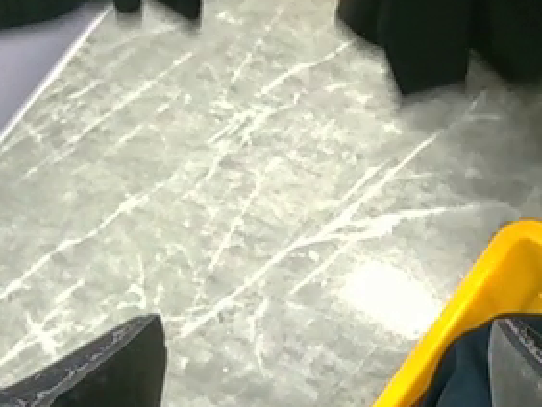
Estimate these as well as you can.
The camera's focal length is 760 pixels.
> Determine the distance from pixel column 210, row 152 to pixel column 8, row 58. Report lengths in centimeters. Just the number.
27.3
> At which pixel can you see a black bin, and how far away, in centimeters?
black bin not found
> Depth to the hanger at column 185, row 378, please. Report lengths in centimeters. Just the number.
no hanger in view
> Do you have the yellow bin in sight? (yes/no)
yes
